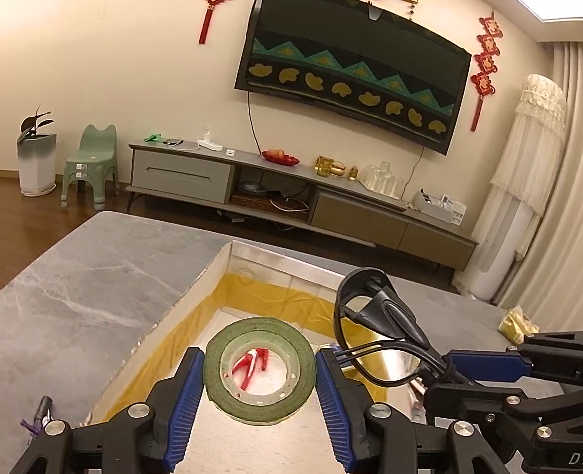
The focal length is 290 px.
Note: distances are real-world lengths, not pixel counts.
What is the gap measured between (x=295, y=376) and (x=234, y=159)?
5.089ft

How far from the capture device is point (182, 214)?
1.784m

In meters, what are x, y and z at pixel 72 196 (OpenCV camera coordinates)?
(-1.563, -0.355, 1.682)

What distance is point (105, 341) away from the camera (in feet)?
1.001

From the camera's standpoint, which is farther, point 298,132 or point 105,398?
point 298,132

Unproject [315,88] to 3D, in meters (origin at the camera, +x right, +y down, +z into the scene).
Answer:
(0.162, -0.895, 1.595)

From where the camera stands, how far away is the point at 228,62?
5.204 ft

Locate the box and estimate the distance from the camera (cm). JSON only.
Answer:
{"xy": [187, 300], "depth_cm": 26.4}

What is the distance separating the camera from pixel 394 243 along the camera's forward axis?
172.3 cm

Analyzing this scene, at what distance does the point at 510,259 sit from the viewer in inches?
66.66

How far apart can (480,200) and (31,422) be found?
2.591 metres

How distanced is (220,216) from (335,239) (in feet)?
2.524

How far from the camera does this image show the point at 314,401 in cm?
32.1

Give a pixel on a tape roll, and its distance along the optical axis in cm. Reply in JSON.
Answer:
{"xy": [259, 371], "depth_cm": 34.1}

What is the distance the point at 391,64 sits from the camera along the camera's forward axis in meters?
1.514

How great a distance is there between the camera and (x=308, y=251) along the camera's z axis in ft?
5.668

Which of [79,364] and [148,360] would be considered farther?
[79,364]

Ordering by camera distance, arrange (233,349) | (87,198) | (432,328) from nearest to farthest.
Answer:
1. (233,349)
2. (432,328)
3. (87,198)

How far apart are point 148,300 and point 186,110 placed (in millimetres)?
1658
